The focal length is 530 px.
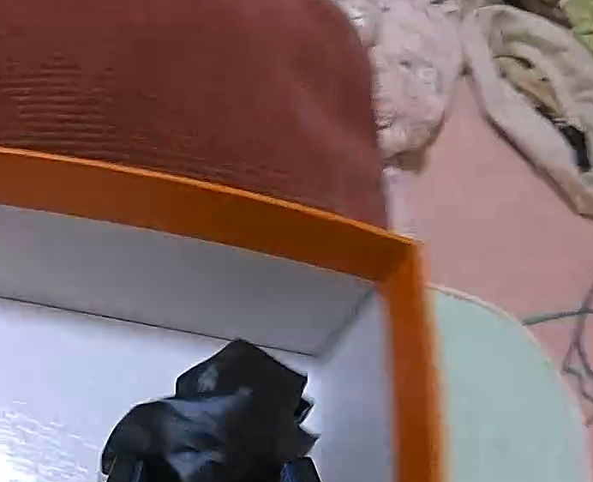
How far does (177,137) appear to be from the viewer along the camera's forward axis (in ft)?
0.654

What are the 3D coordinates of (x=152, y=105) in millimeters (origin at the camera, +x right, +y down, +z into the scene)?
(-54, -54, 195)

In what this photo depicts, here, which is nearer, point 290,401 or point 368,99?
point 290,401

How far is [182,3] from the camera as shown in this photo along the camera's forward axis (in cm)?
20.3

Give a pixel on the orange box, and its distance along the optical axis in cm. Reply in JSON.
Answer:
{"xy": [418, 384], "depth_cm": 11.8}

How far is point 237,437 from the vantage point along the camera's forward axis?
0.112 meters

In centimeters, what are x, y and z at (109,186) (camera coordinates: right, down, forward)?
(-4.4, -1.4, 12.1)

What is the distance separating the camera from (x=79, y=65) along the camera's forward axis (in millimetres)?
184

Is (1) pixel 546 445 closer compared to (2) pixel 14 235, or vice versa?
(2) pixel 14 235

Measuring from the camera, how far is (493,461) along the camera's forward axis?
0.188m

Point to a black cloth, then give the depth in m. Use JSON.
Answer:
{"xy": [212, 436], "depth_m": 0.111}

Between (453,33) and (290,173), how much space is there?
59.7 cm

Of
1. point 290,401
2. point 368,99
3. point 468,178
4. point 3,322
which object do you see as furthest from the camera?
point 468,178

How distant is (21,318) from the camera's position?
0.152 meters

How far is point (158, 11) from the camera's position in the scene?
0.197 meters

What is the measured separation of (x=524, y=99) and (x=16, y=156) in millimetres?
685

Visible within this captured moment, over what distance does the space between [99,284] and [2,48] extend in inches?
4.34

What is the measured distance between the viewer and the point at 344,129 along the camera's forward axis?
0.812 ft

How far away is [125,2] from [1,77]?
5.8 centimetres
